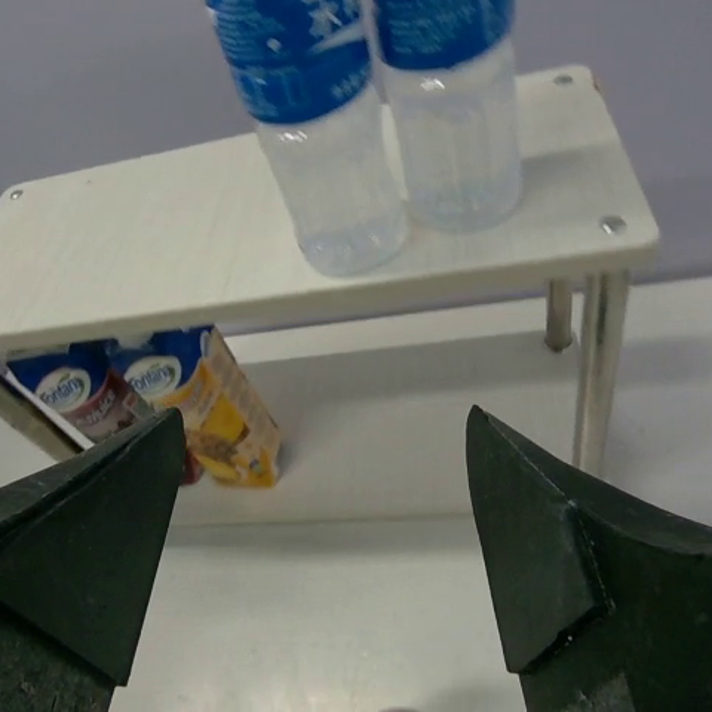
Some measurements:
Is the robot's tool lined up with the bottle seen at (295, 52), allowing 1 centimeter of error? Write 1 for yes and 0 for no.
0
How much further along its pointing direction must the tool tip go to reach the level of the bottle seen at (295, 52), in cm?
16.9 centimeters.
